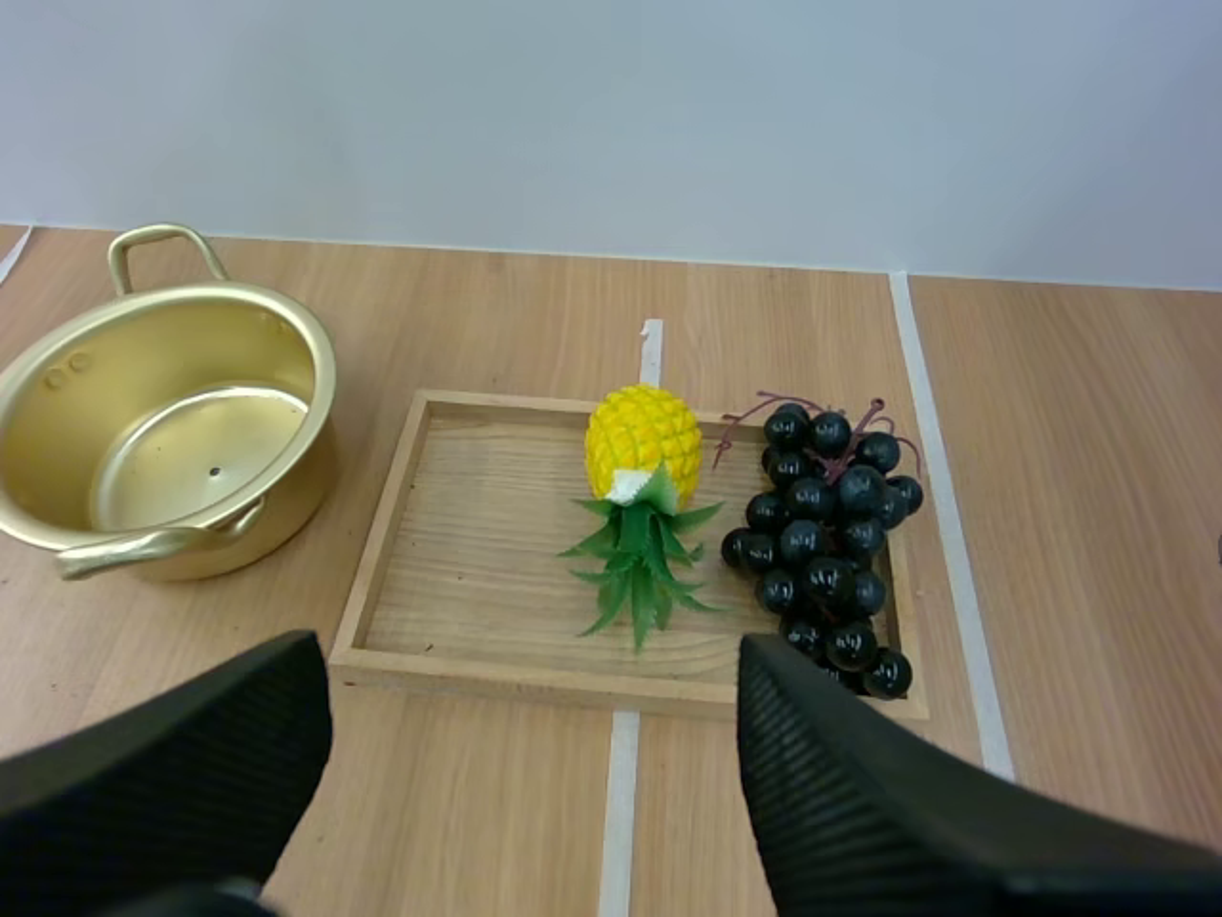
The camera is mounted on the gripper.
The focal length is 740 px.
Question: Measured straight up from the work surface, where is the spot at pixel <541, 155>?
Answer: Its height is 7.6 cm.

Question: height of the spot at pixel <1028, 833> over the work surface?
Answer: Its height is 27.7 cm.

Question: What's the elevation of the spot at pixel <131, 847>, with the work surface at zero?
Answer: It's 26.2 cm up.

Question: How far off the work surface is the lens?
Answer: The camera is at 34.2 cm.

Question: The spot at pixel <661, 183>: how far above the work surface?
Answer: Its height is 6.0 cm.

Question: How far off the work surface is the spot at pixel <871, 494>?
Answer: It's 6.4 cm up.

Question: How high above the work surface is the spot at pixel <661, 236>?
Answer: Its height is 1.9 cm.

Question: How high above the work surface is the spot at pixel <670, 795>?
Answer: Its height is 0.0 cm.

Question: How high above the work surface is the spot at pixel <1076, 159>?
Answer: Its height is 9.1 cm.

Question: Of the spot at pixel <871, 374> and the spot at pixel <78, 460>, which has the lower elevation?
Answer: The spot at pixel <871, 374> is lower.

